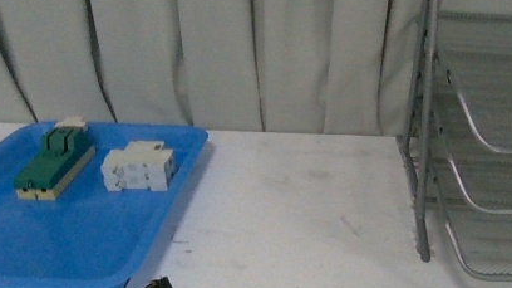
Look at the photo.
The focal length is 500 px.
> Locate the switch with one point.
switch not visible
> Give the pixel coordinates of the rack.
(426, 122)
